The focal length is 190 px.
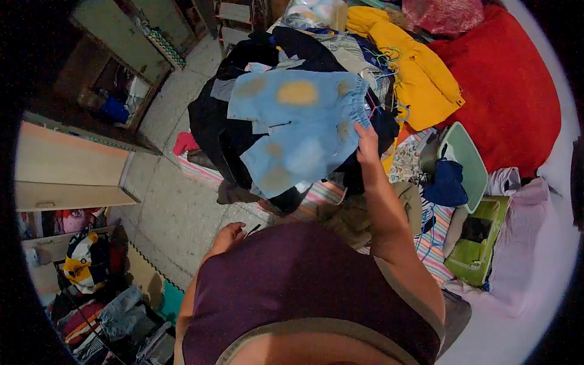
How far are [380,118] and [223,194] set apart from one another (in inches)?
31.60

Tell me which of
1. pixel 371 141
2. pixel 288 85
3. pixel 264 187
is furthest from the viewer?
pixel 264 187

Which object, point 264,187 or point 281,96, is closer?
point 281,96

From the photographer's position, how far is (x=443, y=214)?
34.48 inches

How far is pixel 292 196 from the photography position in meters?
0.80

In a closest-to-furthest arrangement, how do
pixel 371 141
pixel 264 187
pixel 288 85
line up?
pixel 371 141, pixel 288 85, pixel 264 187

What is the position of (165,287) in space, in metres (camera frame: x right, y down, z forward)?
(-1.188, 0.913, 1.135)

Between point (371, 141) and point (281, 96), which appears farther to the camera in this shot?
point (281, 96)

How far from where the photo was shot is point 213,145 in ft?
2.41

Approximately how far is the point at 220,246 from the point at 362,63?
29.06 inches

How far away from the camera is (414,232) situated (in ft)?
2.60

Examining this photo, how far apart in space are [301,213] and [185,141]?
0.63m

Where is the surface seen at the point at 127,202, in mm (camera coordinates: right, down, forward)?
(-1585, 172, 1156)

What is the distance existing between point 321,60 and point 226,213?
1.16 meters

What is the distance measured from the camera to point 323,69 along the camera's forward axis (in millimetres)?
600

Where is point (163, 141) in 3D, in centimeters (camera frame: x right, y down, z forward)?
(-117.9, -36.1, 125.4)

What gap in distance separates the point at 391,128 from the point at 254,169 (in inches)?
21.72

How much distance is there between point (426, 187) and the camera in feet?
2.54

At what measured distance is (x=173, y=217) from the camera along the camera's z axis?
4.014ft

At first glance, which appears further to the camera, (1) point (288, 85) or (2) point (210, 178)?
(2) point (210, 178)

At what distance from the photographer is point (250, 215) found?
1296mm

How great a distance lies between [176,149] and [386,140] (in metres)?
0.91

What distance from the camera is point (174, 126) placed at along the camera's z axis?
1.30m
